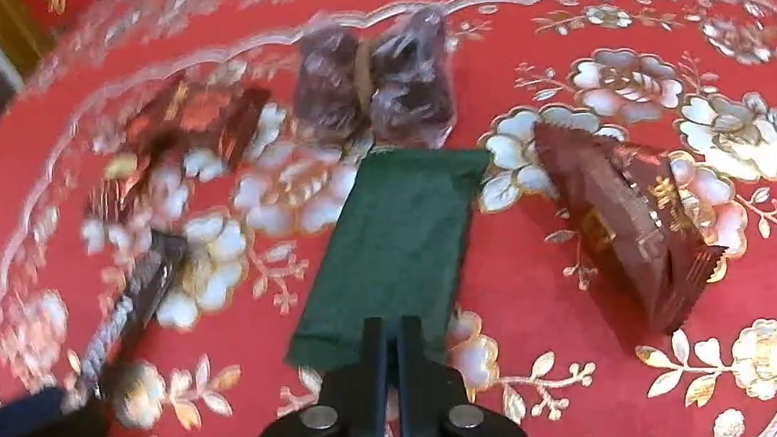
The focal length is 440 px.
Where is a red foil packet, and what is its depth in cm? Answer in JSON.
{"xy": [617, 191], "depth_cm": 11.9}
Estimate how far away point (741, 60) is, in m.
0.174
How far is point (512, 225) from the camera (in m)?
0.154
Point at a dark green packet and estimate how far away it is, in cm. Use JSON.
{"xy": [392, 261], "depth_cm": 14.7}
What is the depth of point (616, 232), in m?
0.117
